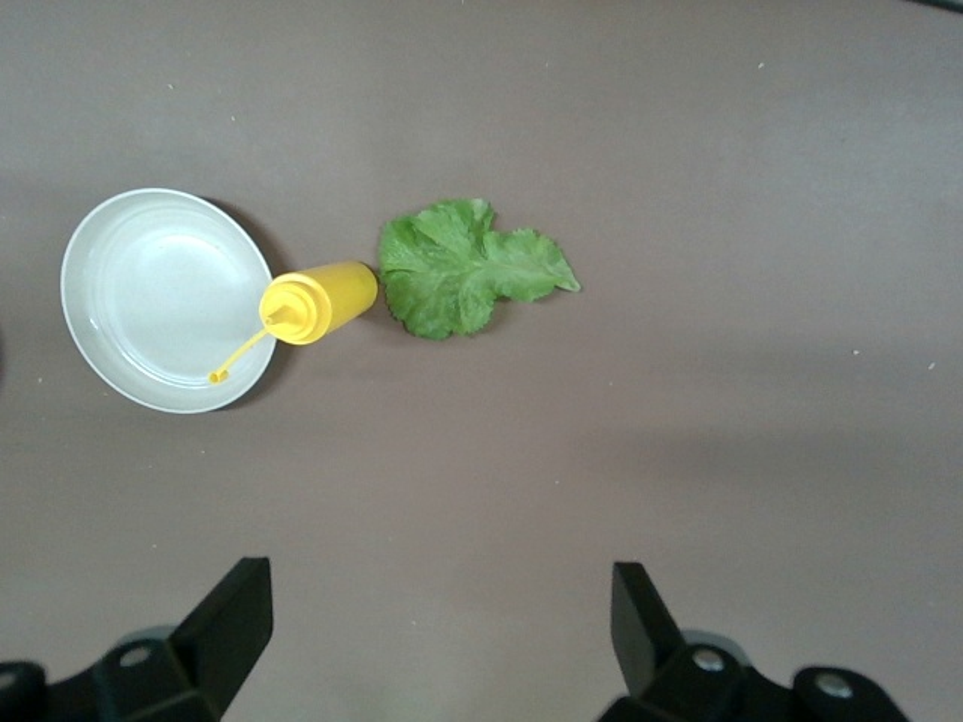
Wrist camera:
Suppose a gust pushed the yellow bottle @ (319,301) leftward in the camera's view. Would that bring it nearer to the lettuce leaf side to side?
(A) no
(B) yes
A

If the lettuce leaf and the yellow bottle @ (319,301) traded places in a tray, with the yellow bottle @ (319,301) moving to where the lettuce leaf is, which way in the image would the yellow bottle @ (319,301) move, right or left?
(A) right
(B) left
A

